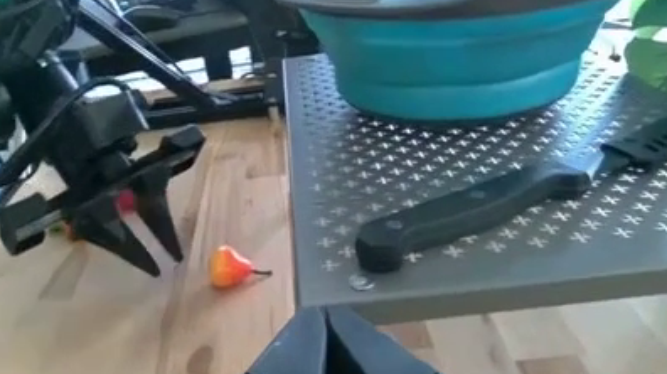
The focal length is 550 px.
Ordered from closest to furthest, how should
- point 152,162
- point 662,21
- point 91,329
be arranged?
point 662,21
point 91,329
point 152,162

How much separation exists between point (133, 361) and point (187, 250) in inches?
5.16

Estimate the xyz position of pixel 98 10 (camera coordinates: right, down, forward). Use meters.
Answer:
(-0.300, -0.224, 0.685)

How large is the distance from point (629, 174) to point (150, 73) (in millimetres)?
593

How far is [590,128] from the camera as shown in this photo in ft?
0.980

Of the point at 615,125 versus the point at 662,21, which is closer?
the point at 615,125

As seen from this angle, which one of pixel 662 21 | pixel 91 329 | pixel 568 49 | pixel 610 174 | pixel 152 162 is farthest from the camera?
pixel 152 162

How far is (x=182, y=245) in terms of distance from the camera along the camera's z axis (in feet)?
1.555

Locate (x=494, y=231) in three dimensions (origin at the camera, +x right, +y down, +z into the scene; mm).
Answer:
(62, 18, 219)

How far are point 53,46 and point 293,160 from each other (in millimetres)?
252

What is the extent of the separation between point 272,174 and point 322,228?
0.355 m

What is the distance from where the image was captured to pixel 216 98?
2.408 ft

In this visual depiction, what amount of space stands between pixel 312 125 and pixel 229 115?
0.421m

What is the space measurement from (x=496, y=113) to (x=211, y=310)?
9.32 inches

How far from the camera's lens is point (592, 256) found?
0.202 meters

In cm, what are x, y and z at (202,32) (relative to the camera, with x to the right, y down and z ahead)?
(-23.3, -27.1, 97.1)

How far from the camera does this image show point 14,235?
1.271ft

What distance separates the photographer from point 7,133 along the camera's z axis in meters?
0.395

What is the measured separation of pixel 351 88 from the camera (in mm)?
314

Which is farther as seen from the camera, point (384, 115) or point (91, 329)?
point (91, 329)

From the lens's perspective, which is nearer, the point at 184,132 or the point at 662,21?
the point at 662,21

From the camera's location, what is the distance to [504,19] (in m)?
0.246

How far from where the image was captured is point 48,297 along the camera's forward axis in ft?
1.372
